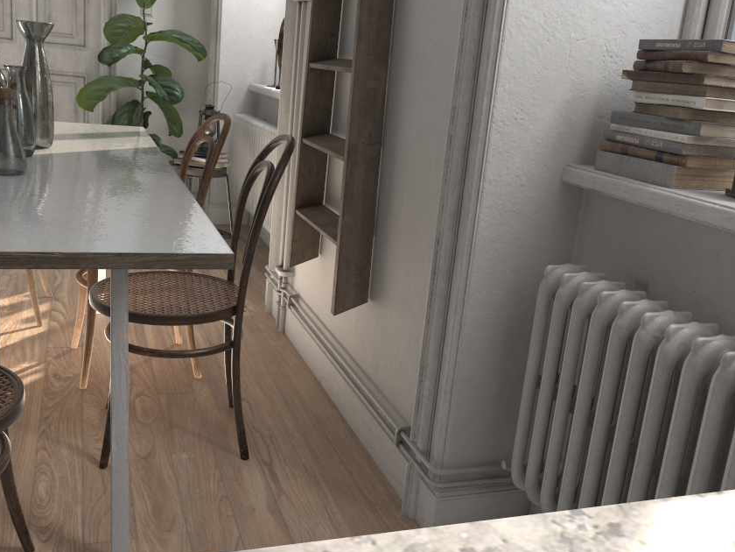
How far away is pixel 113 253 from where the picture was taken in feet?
4.35

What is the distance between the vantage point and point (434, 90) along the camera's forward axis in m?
1.96

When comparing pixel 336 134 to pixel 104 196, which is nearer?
pixel 104 196

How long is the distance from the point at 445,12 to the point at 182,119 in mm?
3777

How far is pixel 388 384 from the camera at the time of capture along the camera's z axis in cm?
226

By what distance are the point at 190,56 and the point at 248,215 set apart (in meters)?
1.15

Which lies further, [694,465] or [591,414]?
[591,414]

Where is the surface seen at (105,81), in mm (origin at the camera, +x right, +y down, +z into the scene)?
(-1649, -1225, 4856)

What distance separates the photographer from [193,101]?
5.34 m

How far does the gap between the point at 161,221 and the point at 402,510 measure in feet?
3.28

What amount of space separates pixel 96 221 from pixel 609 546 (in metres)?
1.40

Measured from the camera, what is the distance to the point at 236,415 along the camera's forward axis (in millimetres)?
2230

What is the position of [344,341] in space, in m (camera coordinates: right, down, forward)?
(-0.08, 0.22, 2.63)

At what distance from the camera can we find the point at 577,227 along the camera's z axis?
1.85 m

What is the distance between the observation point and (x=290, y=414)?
255 cm

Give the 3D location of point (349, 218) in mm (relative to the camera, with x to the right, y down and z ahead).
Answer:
(-53, -170, 2302)

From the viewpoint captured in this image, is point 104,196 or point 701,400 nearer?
point 701,400

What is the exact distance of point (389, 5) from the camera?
219 centimetres

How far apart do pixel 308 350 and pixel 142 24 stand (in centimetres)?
283

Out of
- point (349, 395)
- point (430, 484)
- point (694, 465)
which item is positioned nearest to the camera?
point (694, 465)

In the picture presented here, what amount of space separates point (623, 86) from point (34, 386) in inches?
80.0

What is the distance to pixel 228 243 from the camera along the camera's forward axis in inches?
187

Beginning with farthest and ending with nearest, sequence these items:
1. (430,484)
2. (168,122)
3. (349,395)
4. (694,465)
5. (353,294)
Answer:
(168,122), (349,395), (353,294), (430,484), (694,465)
